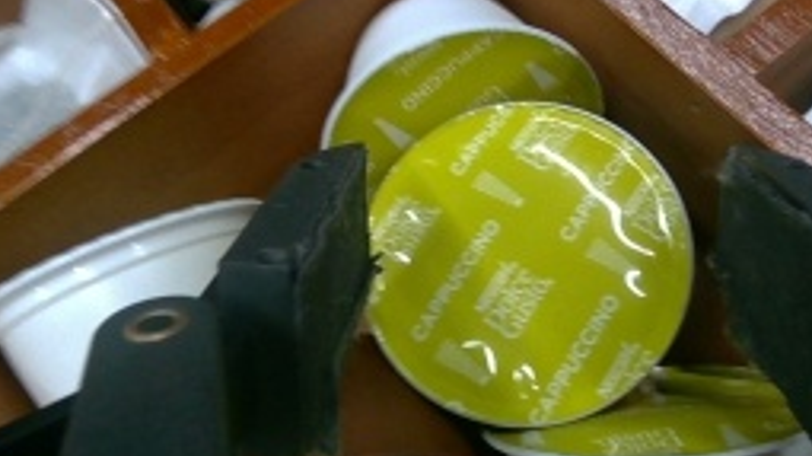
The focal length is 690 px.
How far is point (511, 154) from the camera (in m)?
0.112
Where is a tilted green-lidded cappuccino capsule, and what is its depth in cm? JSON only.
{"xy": [533, 259], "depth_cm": 10.4}
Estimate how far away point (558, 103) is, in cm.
12.9
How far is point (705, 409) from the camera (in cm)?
8.7
